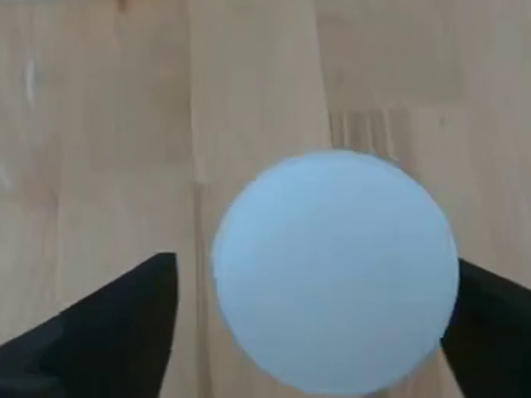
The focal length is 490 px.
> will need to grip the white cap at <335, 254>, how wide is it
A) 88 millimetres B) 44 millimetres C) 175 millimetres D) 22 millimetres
B)
